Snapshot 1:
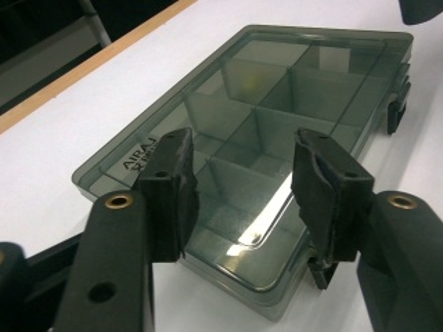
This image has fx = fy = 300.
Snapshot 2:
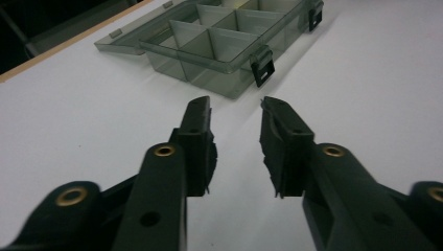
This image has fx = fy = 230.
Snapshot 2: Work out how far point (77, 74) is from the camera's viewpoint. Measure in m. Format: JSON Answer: {"estimate_m": 0.312}
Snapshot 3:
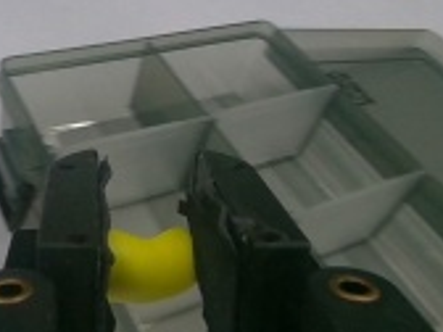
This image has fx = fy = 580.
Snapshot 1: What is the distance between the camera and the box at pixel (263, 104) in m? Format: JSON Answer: {"estimate_m": 0.193}
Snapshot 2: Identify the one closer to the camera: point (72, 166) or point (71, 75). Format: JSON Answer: {"estimate": "point (72, 166)"}
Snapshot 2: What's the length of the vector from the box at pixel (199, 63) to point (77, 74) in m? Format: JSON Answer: {"estimate_m": 0.212}
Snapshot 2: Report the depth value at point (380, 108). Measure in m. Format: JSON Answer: {"estimate_m": 0.179}
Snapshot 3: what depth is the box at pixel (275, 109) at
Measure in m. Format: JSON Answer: {"estimate_m": 0.236}
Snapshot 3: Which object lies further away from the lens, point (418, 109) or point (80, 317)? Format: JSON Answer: {"estimate": "point (418, 109)"}
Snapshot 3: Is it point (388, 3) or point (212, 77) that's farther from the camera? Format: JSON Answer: {"estimate": "point (388, 3)"}
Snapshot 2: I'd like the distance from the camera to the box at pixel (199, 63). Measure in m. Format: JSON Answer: {"estimate_m": 0.202}
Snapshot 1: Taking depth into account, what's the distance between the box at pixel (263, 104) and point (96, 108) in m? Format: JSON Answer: {"estimate_m": 0.206}
